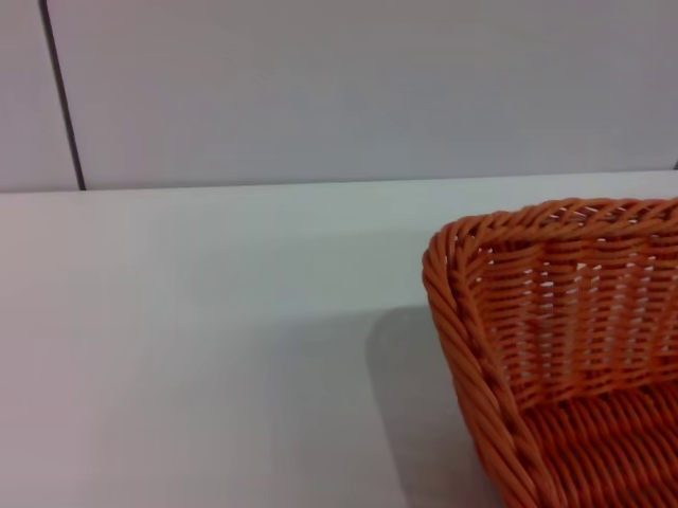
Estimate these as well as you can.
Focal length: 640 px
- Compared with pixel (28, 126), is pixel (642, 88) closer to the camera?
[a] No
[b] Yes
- [a] No
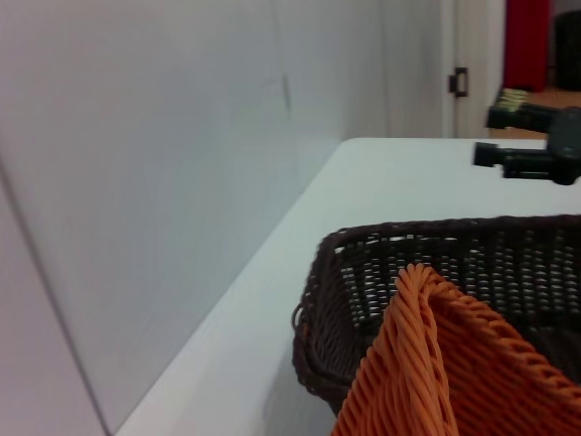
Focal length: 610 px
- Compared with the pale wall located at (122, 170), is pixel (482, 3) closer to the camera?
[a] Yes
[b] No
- [b] No
